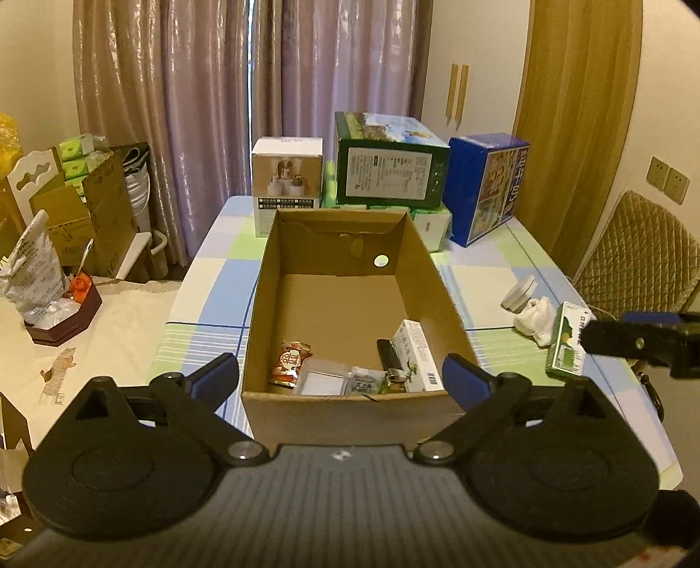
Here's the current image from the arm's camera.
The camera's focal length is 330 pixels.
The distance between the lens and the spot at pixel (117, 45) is 102.4 centimeters.
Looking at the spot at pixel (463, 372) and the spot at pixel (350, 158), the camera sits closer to the spot at pixel (463, 372).
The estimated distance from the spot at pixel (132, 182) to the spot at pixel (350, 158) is 117.9 centimeters.
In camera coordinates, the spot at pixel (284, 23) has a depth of 111.9 centimeters.
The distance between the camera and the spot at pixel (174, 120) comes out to 131.1 centimeters.
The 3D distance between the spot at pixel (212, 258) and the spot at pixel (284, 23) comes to 121.3 centimeters.
